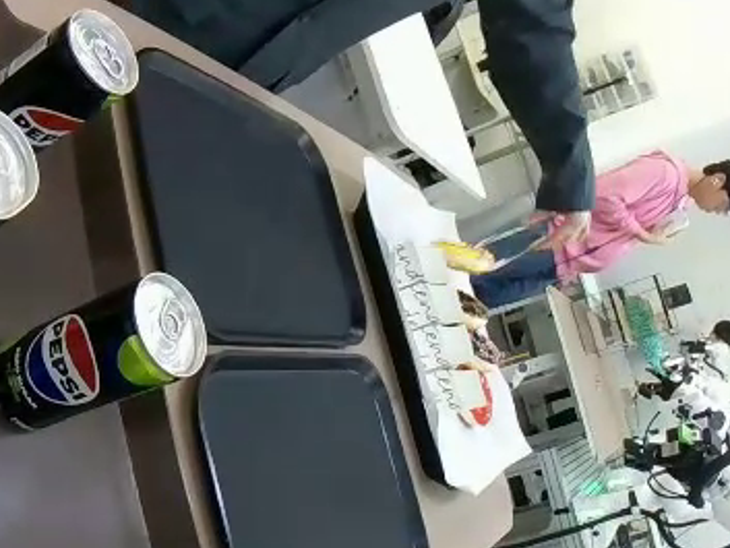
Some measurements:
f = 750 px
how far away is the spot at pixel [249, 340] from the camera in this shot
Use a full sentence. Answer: The spot at pixel [249, 340] sits 24.0 inches from the camera.
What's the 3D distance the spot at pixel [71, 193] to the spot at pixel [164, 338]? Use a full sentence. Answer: Measured point to point, the spot at pixel [71, 193] and the spot at pixel [164, 338] are 7.8 inches apart.
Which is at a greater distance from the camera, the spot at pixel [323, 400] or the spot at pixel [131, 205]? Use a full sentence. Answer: Of the spot at pixel [323, 400] and the spot at pixel [131, 205], the one sitting further away is the spot at pixel [323, 400].
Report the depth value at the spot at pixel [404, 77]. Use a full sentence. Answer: The z-distance from the camera to the spot at pixel [404, 77] is 53.9 inches.
